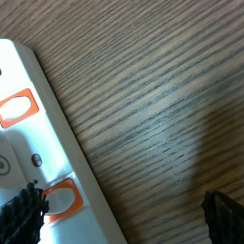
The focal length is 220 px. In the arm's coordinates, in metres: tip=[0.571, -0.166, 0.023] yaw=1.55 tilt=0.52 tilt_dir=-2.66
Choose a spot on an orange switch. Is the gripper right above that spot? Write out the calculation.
Orange switch: at (60, 199)
Spot straight below the gripper: (141, 185)
Offset right in the picture: about -0.035 m
Offset up in the picture: about -0.005 m
Picture right, in the arm's axes = (cos(yaw), sin(yaw)) = (cos(1.55), sin(1.55)) = (0.021, 1.000)
Picture up, in the arm's axes = (-sin(yaw), cos(yaw)) = (-1.000, 0.021)
Move = offset right * picture right + offset up * picture up = -0.035 * (0.021, 1.000) + (-0.005) * (-1.000, 0.021) = (0.004, -0.035) m
New position = tip + move = (0.571, -0.166) + (0.004, -0.035) = (0.575, -0.201) m
Distance to move = sqrt(0.004^2 + (-0.035)^2) = 0.035 m
Lined up (within 0.02 m)? 0.035 >= 0.02, so no
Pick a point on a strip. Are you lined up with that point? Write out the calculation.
Strip: at (59, 146)
Spot straight below the gripper: (141, 185)
Offset right in the picture: about -0.038 m
Offset up in the picture: about 0.021 m
Picture right, in the arm's axes = (cos(yaw), sin(yaw)) = (cos(1.55), sin(1.55)) = (0.021, 1.000)
Picture up, in the arm's axes = (-sin(yaw), cos(yaw)) = (-1.000, 0.021)
Move = offset right * picture right + offset up * picture up = -0.038 * (0.021, 1.000) + 0.021 * (-1.000, 0.021) = (-0.022, -0.038) m
New position = tip + move = (0.571, -0.166) + (-0.022, -0.038) = (0.549, -0.204) m
Distance to move = sqrt((-0.022)^2 + (-0.038)^2) = 0.044 m
Lined up (within 0.02 m)? 0.044 >= 0.02, so no
